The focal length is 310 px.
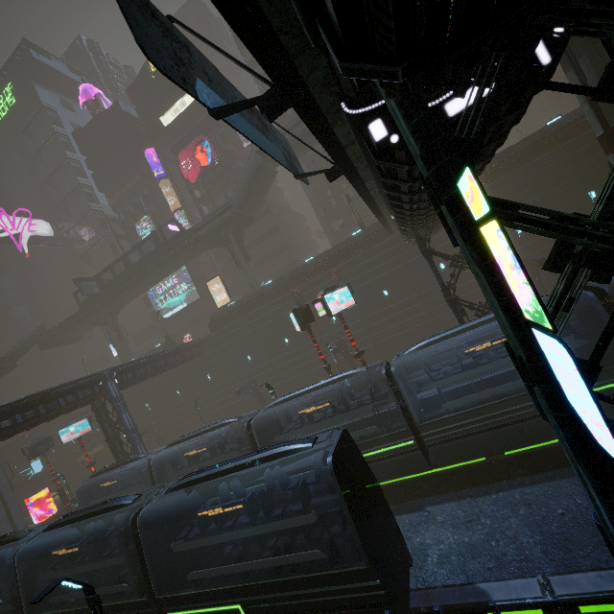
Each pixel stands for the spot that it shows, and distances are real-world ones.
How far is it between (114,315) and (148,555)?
149 ft

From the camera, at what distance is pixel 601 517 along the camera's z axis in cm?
444

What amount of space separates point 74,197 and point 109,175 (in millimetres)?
17373

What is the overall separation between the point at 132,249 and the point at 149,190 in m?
18.3

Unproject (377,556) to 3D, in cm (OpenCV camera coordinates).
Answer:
(185, 657, 807)

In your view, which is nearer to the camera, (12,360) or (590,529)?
(590,529)

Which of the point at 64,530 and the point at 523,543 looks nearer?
the point at 523,543

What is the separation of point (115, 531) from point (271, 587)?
8.77 meters

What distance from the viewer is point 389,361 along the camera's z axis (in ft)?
103

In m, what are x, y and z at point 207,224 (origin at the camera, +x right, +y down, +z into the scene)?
(-11.99, -10.02, 37.06)

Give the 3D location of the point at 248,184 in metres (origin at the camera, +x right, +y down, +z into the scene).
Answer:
(-6.62, -13.95, 35.00)

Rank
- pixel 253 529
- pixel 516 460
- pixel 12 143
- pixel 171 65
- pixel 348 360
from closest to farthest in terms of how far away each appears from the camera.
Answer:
1. pixel 171 65
2. pixel 253 529
3. pixel 516 460
4. pixel 348 360
5. pixel 12 143

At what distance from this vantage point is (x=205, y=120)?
45.9 metres

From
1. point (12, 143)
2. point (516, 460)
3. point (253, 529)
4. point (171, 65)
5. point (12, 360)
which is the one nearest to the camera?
point (171, 65)

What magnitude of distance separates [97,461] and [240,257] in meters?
40.0

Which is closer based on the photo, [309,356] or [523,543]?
[523,543]

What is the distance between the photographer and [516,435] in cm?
1237

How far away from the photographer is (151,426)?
4219cm

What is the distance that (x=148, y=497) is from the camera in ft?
72.5

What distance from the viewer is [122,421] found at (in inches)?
1030

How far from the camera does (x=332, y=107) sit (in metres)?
6.34

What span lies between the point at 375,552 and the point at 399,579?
145 cm

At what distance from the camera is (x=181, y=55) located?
19.3ft
